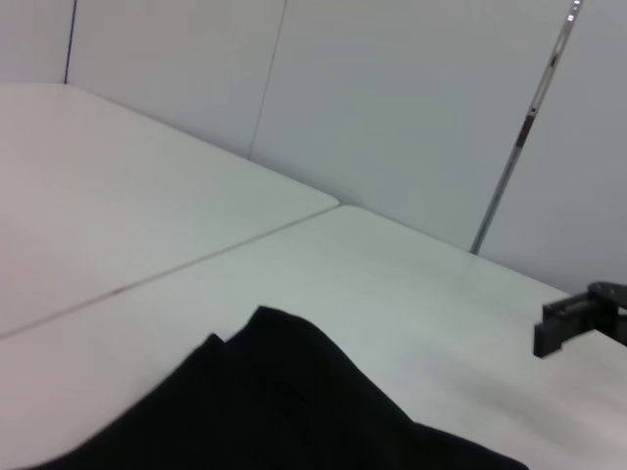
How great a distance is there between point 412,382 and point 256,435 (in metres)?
0.159

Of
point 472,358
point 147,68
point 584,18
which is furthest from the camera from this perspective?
point 147,68

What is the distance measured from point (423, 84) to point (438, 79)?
20 millimetres

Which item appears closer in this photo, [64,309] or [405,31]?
[64,309]

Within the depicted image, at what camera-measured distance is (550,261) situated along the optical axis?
77.5 centimetres

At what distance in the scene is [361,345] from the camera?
1.667ft

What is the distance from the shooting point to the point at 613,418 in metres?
0.504

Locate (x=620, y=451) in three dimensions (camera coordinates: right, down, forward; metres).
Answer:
(0.240, 0.163, 0.459)

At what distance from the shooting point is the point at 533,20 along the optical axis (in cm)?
72.0

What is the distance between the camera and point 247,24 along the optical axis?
2.920ft

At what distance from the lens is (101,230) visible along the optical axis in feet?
1.892

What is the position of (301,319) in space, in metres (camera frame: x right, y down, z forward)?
(-0.005, 0.065, 0.478)

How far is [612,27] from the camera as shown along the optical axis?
68.8 centimetres

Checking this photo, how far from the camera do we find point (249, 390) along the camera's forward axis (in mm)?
402

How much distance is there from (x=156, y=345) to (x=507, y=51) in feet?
1.843

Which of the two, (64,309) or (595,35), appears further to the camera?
(595,35)

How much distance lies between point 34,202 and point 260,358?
0.305 metres

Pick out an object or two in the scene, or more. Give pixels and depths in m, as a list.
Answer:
- thin metal pole (523, 126): 0.751 m
- shirt (293, 392): 0.409 m
